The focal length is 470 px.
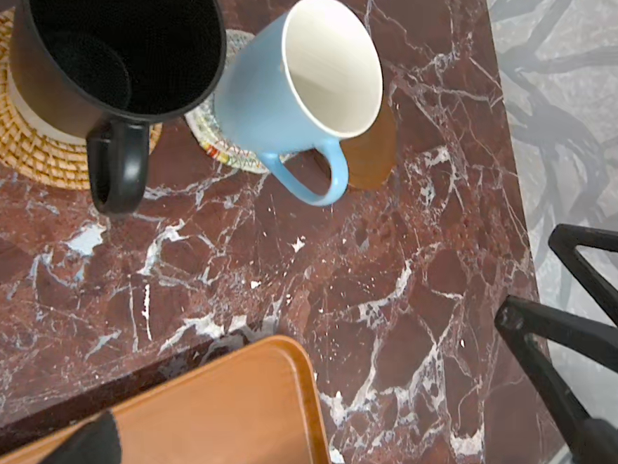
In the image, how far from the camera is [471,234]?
55.5 cm

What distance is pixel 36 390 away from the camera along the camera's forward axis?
276 millimetres

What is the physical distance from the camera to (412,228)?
0.486 meters

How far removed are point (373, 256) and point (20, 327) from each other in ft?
0.911

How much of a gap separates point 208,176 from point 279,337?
0.120 m

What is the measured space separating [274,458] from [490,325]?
31.6 cm

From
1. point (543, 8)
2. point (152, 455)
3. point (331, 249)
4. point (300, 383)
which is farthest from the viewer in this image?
point (543, 8)

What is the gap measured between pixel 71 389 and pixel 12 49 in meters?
0.172

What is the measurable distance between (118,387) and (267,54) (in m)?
0.204

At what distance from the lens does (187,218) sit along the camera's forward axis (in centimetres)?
33.5

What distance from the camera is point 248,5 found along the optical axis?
0.380 meters

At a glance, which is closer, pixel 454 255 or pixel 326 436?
pixel 326 436

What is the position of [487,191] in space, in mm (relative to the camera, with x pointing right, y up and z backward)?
(229, 49, -586)

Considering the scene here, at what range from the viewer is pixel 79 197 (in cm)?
29.4

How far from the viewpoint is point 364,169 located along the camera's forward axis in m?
0.434

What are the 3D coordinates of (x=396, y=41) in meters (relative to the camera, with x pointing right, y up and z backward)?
(0.098, 0.198, -0.501)

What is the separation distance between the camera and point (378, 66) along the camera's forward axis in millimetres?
306

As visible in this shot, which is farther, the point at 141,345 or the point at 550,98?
the point at 550,98

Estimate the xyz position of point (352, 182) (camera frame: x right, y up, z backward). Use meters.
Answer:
(0.040, 0.043, -0.422)

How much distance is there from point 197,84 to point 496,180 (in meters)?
0.476

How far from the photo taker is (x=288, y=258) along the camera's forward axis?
386 mm

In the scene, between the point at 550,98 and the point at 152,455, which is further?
the point at 550,98

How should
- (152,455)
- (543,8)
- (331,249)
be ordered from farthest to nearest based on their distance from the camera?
(543,8) → (331,249) → (152,455)
